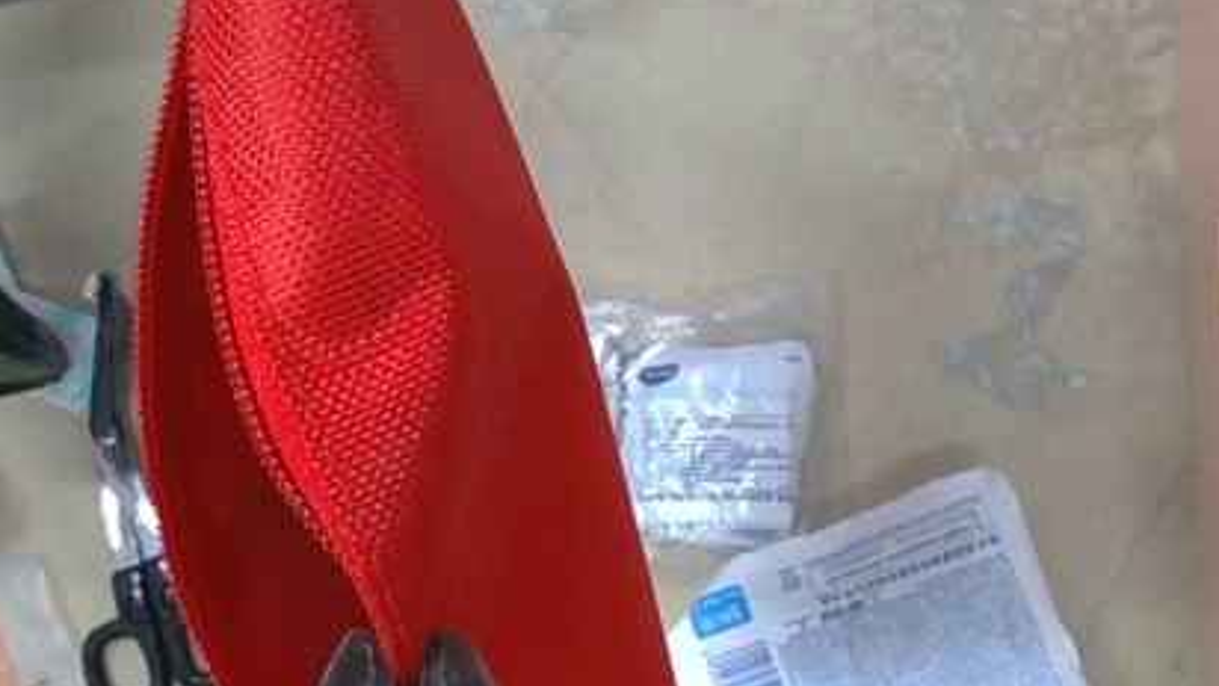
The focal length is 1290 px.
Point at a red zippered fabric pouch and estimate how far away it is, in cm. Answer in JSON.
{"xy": [386, 477], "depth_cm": 13.0}
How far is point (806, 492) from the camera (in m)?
0.348
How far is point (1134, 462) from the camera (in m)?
0.323
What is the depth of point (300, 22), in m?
0.128
